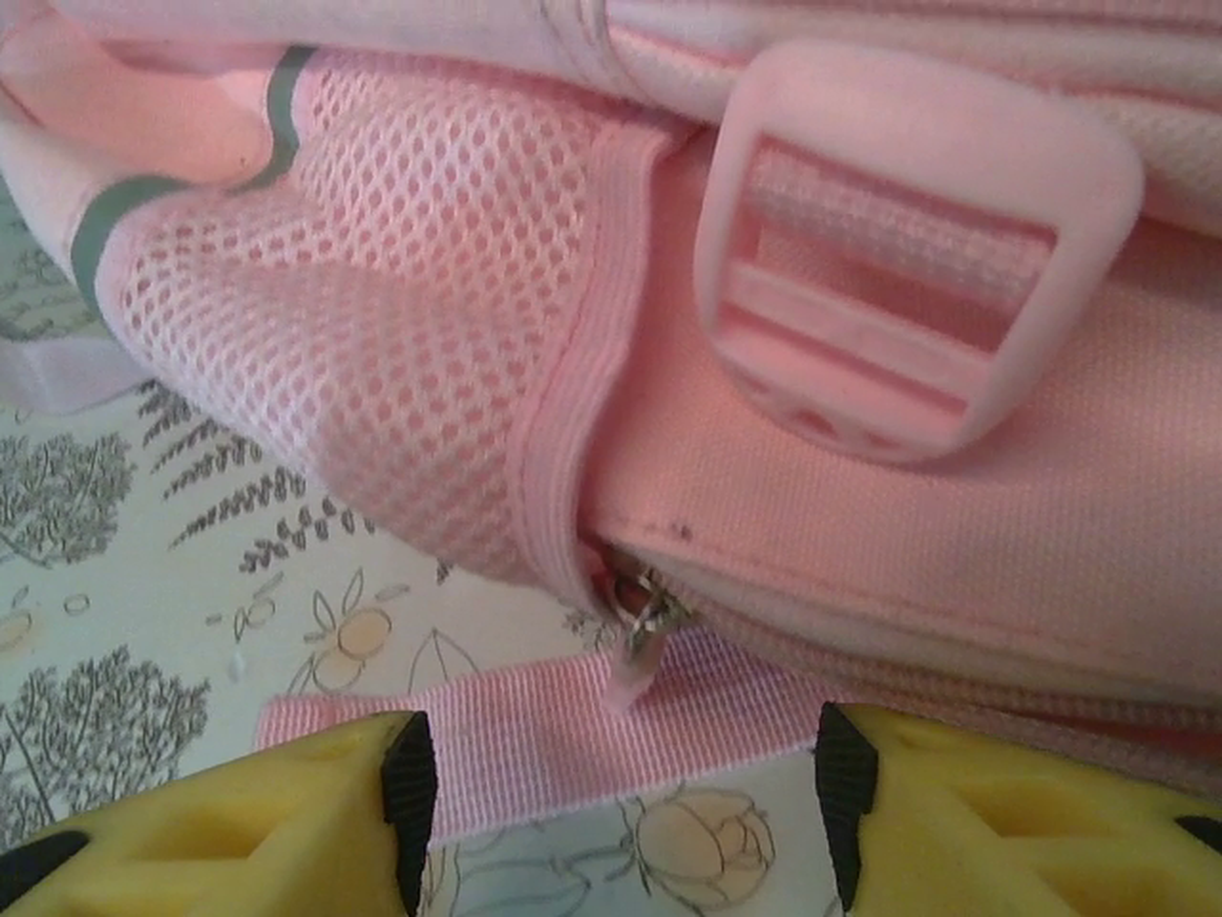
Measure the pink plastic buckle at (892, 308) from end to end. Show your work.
True size ≈ 3.8 cm
Opposite edges: (853, 454), (958, 67)
Size in pixels = √((958 − 853)² + (454 − 67)²) = 401 px
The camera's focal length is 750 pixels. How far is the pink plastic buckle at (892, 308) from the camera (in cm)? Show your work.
Distance from the camera = focal length × true size ÷ size in pixels = 750 × 3.8 ÷ 401 = 7.1 cm
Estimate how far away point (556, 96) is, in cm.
9.5
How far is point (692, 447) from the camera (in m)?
0.087
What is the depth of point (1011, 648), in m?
0.076
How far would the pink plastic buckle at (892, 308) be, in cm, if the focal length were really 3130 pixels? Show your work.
Distance from the camera = focal length × true size ÷ size in pixels = 3130 × 3.8 ÷ 401 = 29.7 cm
